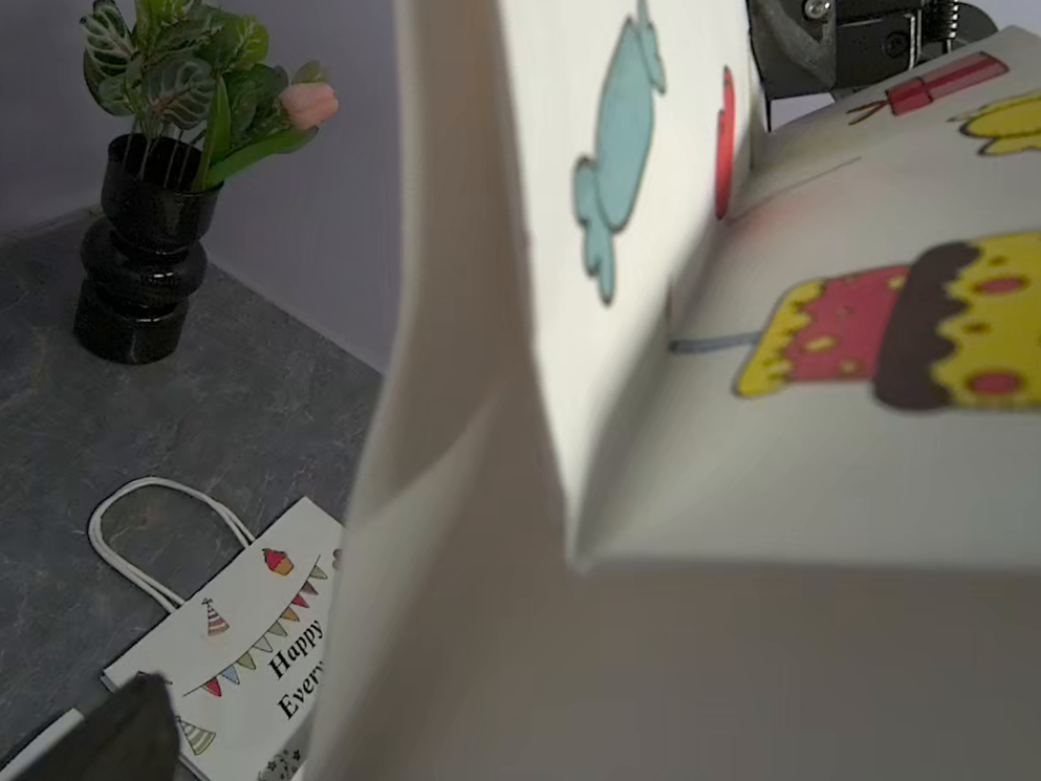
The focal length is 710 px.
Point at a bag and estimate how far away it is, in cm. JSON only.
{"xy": [238, 643], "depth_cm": 50.6}
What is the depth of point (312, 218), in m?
0.798
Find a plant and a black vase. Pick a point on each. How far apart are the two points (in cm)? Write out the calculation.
Plant: pixel (175, 70), depth ≈ 57.2 cm
Black vase: pixel (139, 250), depth ≈ 60.8 cm
Gap across the image ≈ 14.1 cm
Depth gap = 60.8 − 57.2 = 3.6 cm
Straight-line distance = √(gap across the image² + depth gap²) = √(14.1² + 3.6²) = 14.6 cm
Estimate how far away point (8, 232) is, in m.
0.714
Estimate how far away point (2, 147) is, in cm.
66.2
